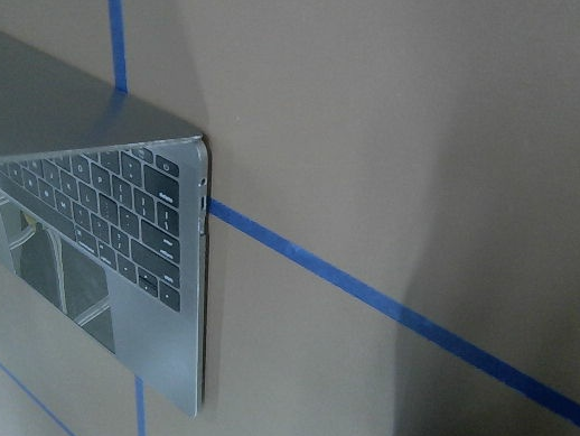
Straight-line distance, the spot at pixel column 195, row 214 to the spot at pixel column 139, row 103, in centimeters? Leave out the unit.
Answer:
6.3
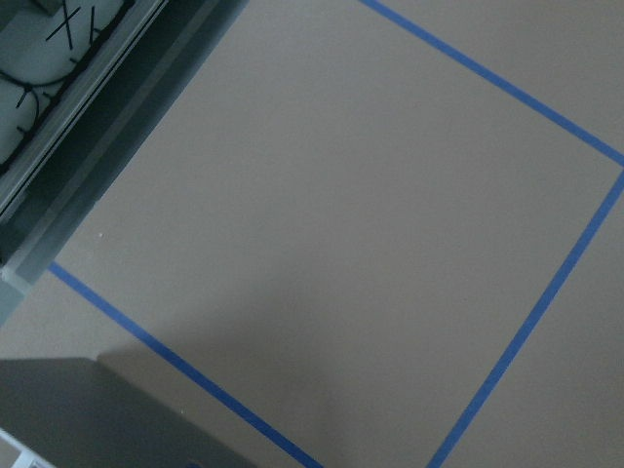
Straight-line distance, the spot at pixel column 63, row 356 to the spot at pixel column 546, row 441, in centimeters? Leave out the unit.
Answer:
45.3
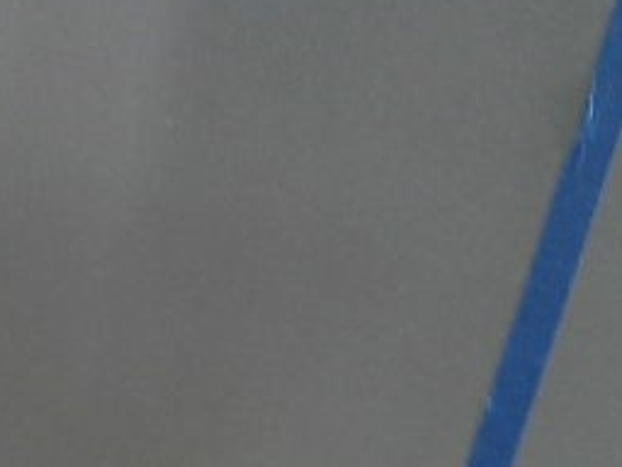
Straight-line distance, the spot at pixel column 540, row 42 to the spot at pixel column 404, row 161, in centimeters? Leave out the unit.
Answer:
4.1
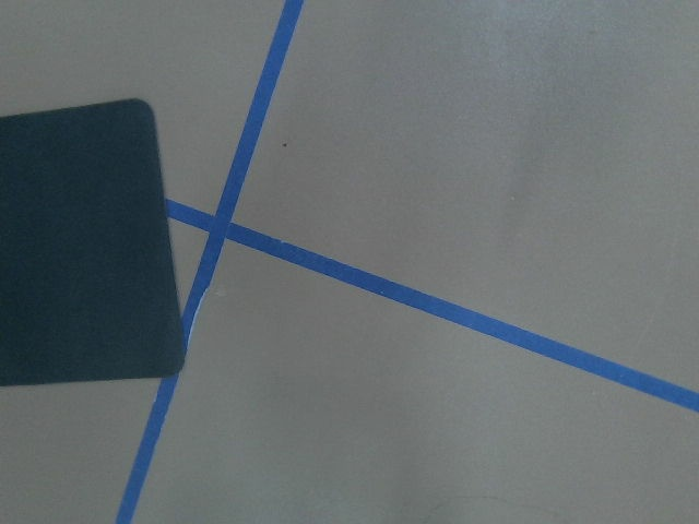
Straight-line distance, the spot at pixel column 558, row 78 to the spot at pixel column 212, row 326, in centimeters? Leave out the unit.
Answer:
23.9
